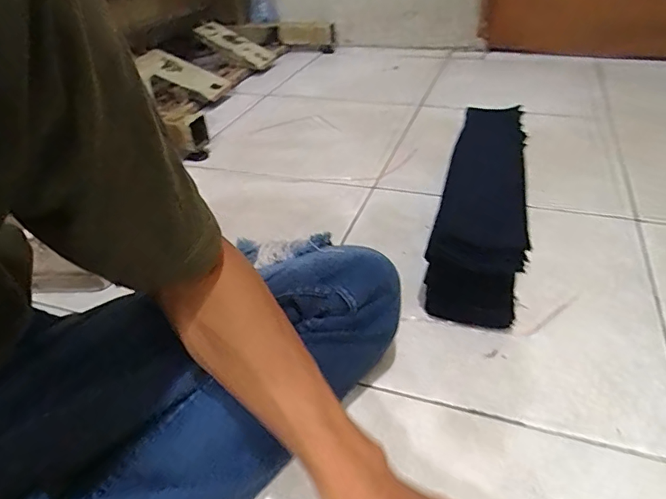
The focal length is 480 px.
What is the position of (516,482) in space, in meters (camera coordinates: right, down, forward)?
(0.151, 0.193, 0.396)

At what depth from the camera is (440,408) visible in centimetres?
46.4

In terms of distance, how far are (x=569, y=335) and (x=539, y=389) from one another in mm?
84

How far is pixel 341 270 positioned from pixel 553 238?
36.5 centimetres

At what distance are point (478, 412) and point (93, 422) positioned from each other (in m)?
0.335

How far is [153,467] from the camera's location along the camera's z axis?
365 millimetres

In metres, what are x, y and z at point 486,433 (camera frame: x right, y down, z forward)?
(0.140, 0.168, 0.438)

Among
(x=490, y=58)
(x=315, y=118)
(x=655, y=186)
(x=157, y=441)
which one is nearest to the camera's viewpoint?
(x=157, y=441)

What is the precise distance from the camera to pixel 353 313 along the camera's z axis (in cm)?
43.2

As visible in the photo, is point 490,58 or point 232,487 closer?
point 232,487

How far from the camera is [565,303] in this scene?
555 mm

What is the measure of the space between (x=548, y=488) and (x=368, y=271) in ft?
0.774

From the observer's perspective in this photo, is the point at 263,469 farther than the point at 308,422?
Yes

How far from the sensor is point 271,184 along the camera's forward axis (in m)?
0.854

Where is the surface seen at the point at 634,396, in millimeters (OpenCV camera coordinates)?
(287, 140, 457)

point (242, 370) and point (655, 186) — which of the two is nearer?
point (242, 370)

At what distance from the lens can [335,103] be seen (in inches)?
44.82

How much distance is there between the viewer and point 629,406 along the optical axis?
1.470 feet

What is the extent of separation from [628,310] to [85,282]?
0.680m

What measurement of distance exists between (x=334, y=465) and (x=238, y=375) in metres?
0.094

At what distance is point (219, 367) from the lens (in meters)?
0.360

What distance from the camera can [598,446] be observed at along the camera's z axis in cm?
42.2

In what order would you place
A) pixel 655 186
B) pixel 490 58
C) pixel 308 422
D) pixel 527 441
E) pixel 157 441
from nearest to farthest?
pixel 308 422, pixel 157 441, pixel 527 441, pixel 655 186, pixel 490 58
